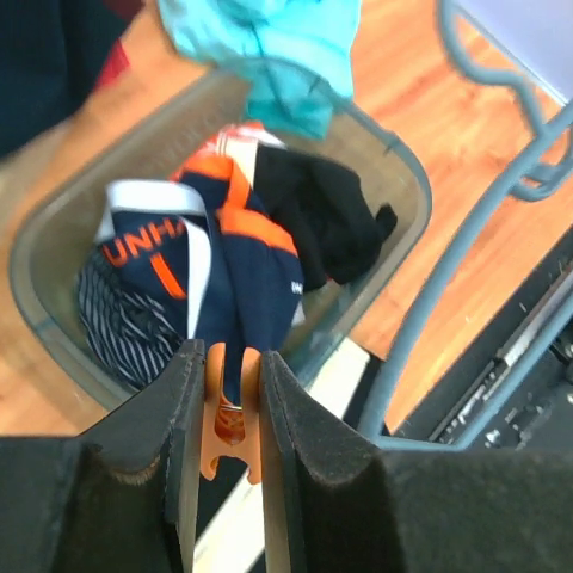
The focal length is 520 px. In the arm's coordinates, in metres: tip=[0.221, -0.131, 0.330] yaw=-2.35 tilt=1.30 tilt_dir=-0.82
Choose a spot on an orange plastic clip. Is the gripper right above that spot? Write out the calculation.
Orange plastic clip: at (228, 418)
Going straight down, the gripper lands at: (179, 464)
Error right in the image: about -0.002 m
Error up in the image: about -0.019 m (measured in the arm's xy plane; from this camera angle, the point appears above the landing spot)
Image right, in the arm's axes = (cos(yaw), sin(yaw)) = (cos(-2.35), sin(-2.35)) = (-0.703, -0.711)
Image up, in the arm's axes = (-sin(yaw), cos(yaw)) = (0.711, -0.703)
Move = error right * image right + error up * image up = -0.002 * (-0.703, -0.711) + (-0.019) * (0.711, -0.703) = (-0.012, 0.015) m
Target = tip + move = (0.221, -0.131) + (-0.012, 0.015) = (0.209, -0.116) m
Distance to move = sqrt((-0.012)^2 + 0.015^2) = 0.019 m
Lined up (within 0.02 m)? 0.019 < 0.02, so yes
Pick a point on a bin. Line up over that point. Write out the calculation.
Bin: at (53, 247)
Going straight down, the gripper lands at: (179, 464)
Error right in the image: about -0.116 m
Error up in the image: about 0.156 m
Image right, in the arm's axes = (cos(yaw), sin(yaw)) = (cos(-2.35), sin(-2.35)) = (-0.703, -0.711)
Image up, in the arm's axes = (-sin(yaw), cos(yaw)) = (0.711, -0.703)
Move = error right * image right + error up * image up = -0.116 * (-0.703, -0.711) + 0.156 * (0.711, -0.703) = (0.192, -0.027) m
Target = tip + move = (0.221, -0.131) + (0.192, -0.027) = (0.413, -0.158) m
Distance to move = sqrt(0.192^2 + (-0.027)^2) = 0.194 m
Lined up before moving (within 0.02 m)? 0.194 >= 0.02, so no
